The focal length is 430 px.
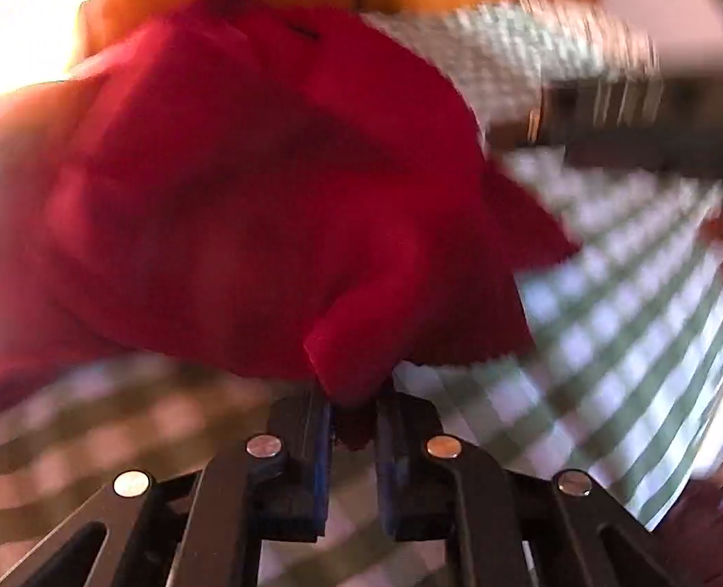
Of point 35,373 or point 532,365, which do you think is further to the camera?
point 532,365

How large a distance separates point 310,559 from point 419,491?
95 mm

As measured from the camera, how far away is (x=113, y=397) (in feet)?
0.535

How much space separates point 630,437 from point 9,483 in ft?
0.985

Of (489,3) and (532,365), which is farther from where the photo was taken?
(489,3)

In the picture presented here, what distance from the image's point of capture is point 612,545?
0.180 feet

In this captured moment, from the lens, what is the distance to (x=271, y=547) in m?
0.140

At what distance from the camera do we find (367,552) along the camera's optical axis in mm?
143

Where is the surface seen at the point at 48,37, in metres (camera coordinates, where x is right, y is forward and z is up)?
(-0.344, 0.315, 0.277)

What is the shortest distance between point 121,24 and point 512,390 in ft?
1.663

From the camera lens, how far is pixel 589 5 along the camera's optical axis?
0.667m

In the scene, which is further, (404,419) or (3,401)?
(3,401)

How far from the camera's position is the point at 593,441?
18.6 centimetres

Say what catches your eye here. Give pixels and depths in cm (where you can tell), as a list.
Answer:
- red garment (237, 206)
- checked bed (626, 296): 25.5 cm

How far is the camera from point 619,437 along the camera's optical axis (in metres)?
0.188

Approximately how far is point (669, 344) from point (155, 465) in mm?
302

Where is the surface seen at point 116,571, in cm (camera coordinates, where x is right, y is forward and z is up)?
(-3.7, 4.8, -4.3)

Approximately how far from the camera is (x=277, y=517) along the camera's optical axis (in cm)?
6.8
